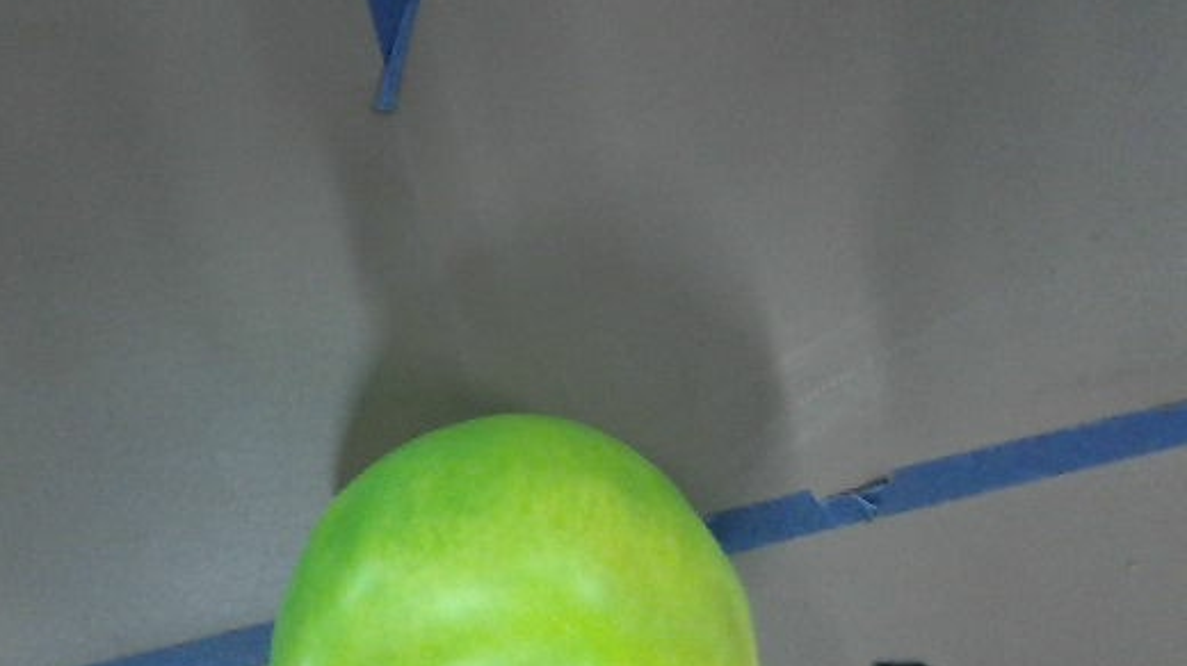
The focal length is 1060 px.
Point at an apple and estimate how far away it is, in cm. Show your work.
Position in the image: (514, 653)
Opposite edges: (275, 636), (752, 636)
Size in the image = 752 - 275 = 477 px
Actual size: about 7.3 cm
Depth = focal length * actual size / size in the image = 1060 * 7.3 / 477 = 16.2 cm
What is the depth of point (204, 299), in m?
0.20
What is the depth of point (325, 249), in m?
0.20
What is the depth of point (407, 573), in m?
0.15
